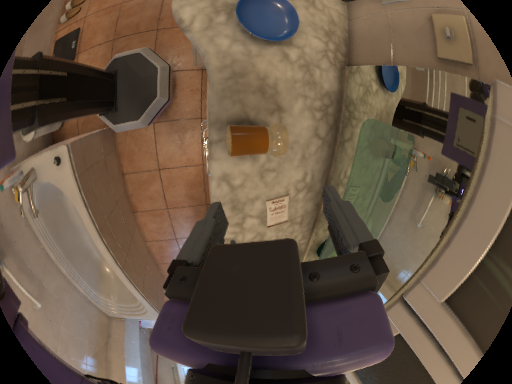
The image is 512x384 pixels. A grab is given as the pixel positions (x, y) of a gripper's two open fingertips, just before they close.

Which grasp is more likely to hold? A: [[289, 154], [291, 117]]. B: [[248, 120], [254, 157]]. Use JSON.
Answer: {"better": "B", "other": "misses"}

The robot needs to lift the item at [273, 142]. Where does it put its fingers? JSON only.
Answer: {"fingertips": [[255, 157], [256, 120]]}

